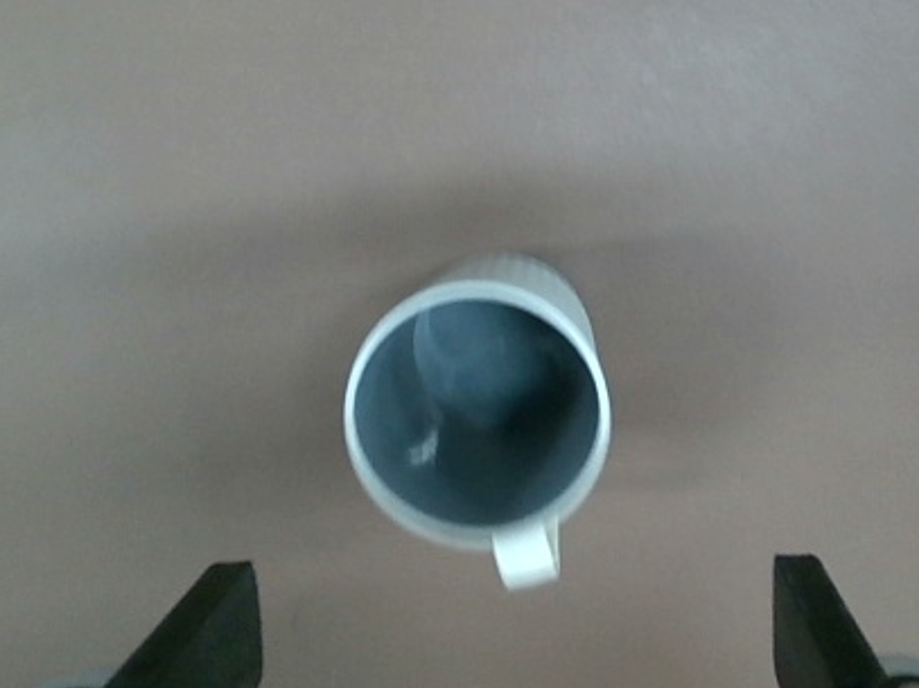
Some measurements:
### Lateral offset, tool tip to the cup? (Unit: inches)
1.1in to the left

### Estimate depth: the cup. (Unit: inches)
14.1in

